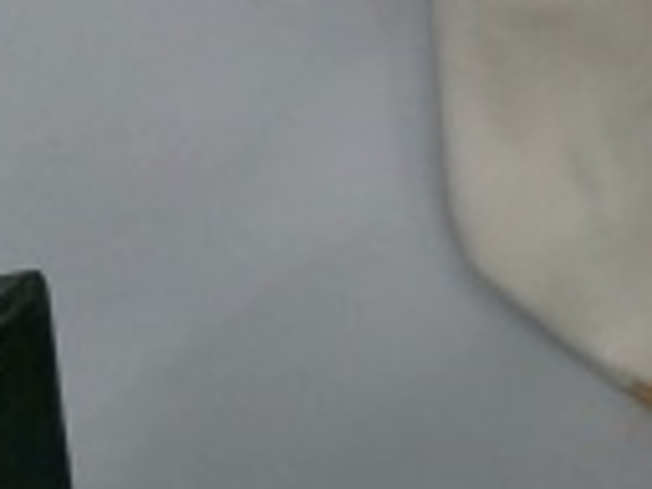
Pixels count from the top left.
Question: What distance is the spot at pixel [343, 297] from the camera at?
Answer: Close to 16.0 cm.

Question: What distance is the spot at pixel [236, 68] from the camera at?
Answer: Close to 16.0 cm.

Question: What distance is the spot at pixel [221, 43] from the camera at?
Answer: Close to 16.0 cm.

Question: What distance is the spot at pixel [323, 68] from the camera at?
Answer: Close to 16.1 cm.

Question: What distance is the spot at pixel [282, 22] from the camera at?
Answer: Close to 16.1 cm.

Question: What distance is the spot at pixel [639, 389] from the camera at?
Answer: Close to 16.1 cm.

